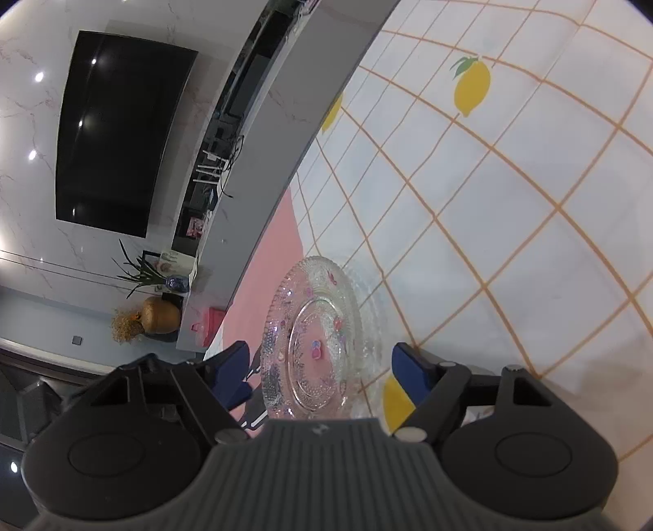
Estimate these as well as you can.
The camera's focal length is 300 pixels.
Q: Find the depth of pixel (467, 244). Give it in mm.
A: approximately 136 millimetres
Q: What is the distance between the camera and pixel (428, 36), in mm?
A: approximately 174 millimetres
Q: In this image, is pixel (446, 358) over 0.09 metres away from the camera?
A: yes
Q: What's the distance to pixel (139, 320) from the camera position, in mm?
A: approximately 2074 millimetres
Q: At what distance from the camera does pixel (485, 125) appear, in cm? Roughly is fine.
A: approximately 13 centimetres
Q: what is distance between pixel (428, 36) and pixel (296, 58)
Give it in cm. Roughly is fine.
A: approximately 116 centimetres
